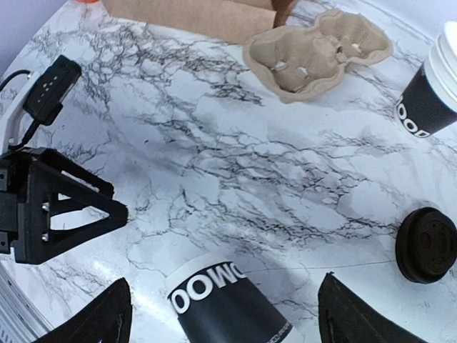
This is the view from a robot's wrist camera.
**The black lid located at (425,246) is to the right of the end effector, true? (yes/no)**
yes

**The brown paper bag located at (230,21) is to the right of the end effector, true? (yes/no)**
yes

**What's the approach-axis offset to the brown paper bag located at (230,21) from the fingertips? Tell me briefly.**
About 278 mm.

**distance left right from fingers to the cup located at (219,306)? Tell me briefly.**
Roughly 3 mm to the left.

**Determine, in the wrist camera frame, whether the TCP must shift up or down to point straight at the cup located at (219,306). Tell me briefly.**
In the picture, down.

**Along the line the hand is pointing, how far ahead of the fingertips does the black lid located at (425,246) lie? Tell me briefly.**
Around 74 mm forward.

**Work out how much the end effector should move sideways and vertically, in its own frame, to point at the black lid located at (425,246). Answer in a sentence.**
The sideways and vertical offset from the gripper's axis to the black lid located at (425,246) is 217 mm to the right and 71 mm down.

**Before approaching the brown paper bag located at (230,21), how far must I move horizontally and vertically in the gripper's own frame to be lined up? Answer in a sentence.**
Move 11 mm to the right and 138 mm up.

